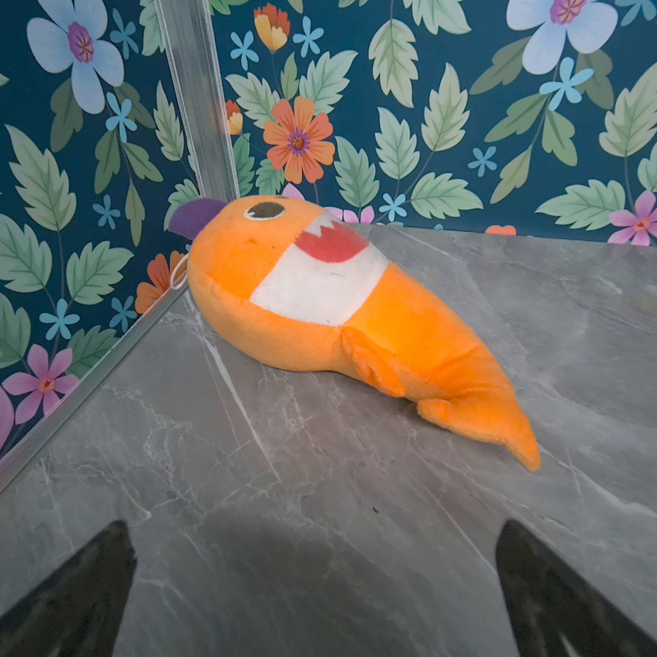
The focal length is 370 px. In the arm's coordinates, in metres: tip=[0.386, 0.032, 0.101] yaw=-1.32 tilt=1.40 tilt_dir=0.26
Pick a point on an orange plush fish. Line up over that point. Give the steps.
Orange plush fish: at (299, 293)
Going straight down, the gripper lands at: (328, 650)
Gap right in the image ≈ -0.012 m
Gap up in the image ≈ 0.124 m
Image right, in the arm's axes = (cos(yaw), sin(yaw)) = (cos(-1.32), sin(-1.32)) = (0.248, -0.969)
Image up, in the arm's axes = (-sin(yaw), cos(yaw)) = (0.969, 0.248)
Move = gap right × image right + gap up × image up = -0.012 × (0.248, -0.969) + 0.124 × (0.969, 0.248) = (0.117, 0.042) m
Target = tip + move = (0.386, 0.032) + (0.117, 0.042) = (0.503, 0.074) m
Distance to move = √(0.117² + 0.042²) = 0.124 m
Lined up to begin with (within 0.02 m)? 0.124 ≥ 0.02, so no
